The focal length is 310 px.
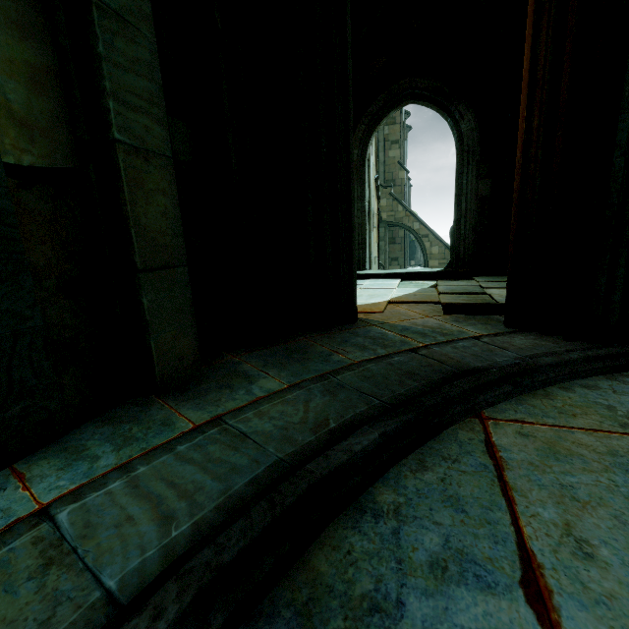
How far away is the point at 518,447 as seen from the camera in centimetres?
163

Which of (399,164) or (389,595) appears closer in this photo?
(389,595)

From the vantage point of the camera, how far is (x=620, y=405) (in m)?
1.97

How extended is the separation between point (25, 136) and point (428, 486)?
2670mm

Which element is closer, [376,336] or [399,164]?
[376,336]

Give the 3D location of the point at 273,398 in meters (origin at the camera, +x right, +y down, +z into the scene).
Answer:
(-0.28, 0.58, 2.17)

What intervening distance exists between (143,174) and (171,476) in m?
1.90

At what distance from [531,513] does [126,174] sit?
2.77 metres

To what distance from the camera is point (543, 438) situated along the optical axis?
1.69m

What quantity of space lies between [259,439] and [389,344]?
1831 mm

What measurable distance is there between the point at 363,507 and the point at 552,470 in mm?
923

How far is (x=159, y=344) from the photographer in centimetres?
230

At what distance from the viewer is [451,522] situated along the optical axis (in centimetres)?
123

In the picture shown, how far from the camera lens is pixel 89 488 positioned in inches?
56.0

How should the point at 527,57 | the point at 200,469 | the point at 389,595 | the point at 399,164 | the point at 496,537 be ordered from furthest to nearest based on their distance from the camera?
the point at 399,164, the point at 527,57, the point at 200,469, the point at 496,537, the point at 389,595

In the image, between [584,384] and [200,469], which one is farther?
[584,384]

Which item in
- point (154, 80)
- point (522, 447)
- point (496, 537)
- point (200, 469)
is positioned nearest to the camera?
point (496, 537)

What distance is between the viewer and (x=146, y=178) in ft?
7.10

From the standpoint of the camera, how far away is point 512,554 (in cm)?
109

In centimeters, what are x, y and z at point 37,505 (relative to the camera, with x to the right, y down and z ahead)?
(-118, 82, 134)

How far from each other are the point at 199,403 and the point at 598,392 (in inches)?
107

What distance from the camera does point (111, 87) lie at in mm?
1908

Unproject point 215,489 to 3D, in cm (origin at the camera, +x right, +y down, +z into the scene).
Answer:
(-43, 77, 137)
